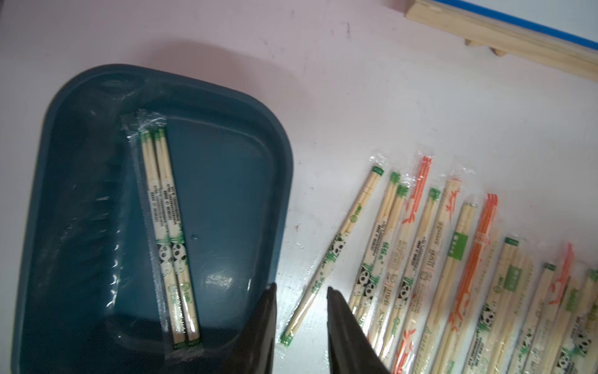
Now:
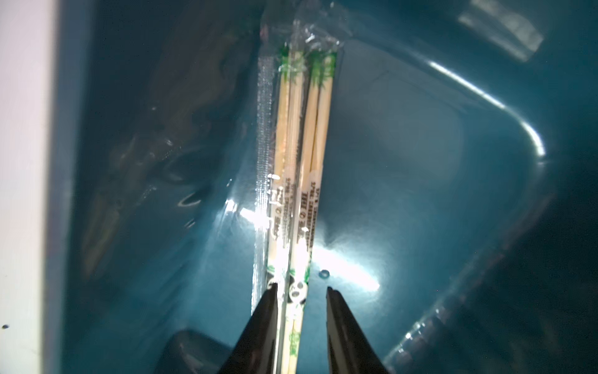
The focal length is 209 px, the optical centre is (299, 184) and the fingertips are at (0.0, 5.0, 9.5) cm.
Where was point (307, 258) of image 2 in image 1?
[177, 227]
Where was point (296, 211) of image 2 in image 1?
[163, 202]
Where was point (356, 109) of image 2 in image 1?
[180, 145]
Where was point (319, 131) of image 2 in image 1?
[165, 159]
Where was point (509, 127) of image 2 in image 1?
[249, 140]
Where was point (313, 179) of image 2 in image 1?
[167, 182]
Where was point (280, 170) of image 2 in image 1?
[150, 183]
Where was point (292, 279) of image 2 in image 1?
[173, 244]
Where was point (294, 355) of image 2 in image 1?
[190, 301]
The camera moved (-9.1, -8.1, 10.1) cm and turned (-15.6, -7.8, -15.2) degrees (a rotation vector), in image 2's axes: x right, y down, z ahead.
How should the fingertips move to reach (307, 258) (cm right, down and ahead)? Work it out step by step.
Match in image 1: (177, 227)
Lens distortion: small
Corrected for the turn = (177, 227) rotated by (15.6, 7.8, 15.2) degrees = (213, 141)
Parallax in y = 141 - 258 = -117 px
Pixels from centre = 141 - 184 = -43 px
Depth = (focal length * move down - pixels from centre * move ahead) / parallax = (209 * (-8.1) - (-43) * 10.1) / (-117) = (-1692.9 - (-434.3)) / (-117) = -1258.6 / (-117) = 10.8 cm
Right of the camera: about 0.4 cm
Down from the camera: about 3.6 cm
From the fingertips = (right, down, depth) - fingertips = (0.4, 3.6, 10.8) - (0.0, 5.0, 9.5) = (0.4, -1.4, 1.3) cm
If I closed now, would that point be between the fingertips? no
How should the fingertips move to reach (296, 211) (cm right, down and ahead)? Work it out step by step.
Match in image 1: (163, 202)
Lens distortion: small
Corrected for the turn = (163, 202) rotated by (15.6, 7.8, 15.2) degrees = (204, 114)
Parallax in y = 114 - 211 = -97 px
Pixels from centre = 114 - 184 = -70 px
Depth = (focal length * move down - pixels from centre * move ahead) / parallax = (209 * (-8.1) - (-70) * 10.1) / (-97) = (-1692.9 - (-707)) / (-97) = -985.9 / (-97) = 10.2 cm
Right of the camera = (x - centre x) * depth / focal length = (296 - 299) * 10.2 / 209 = -0.1 cm
Down from the camera = (y - centre y) * depth / focal length = (211 - 184) * 10.2 / 209 = 1.3 cm
From the fingertips = (right, down, depth) - fingertips = (-0.1, 1.3, 10.2) - (0.0, 5.0, 9.5) = (-0.1, -3.7, 0.7) cm
If I closed now, would that point be between the fingertips? no
